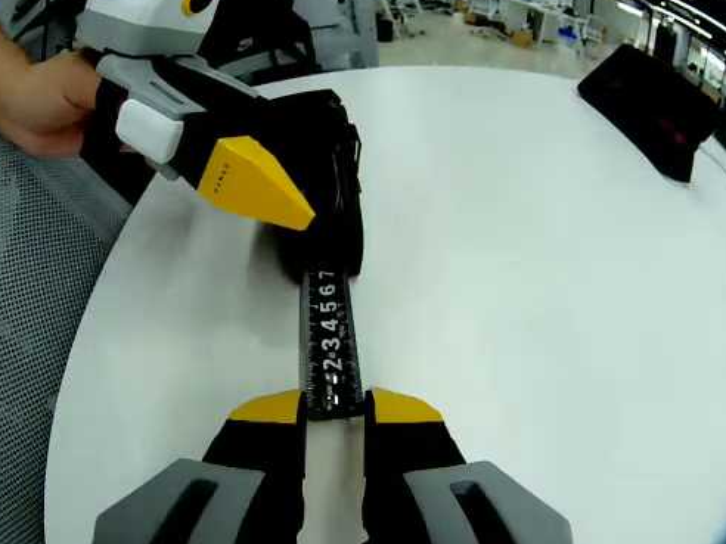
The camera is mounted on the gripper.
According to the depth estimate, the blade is 126mm from the camera.
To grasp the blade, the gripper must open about 23mm.
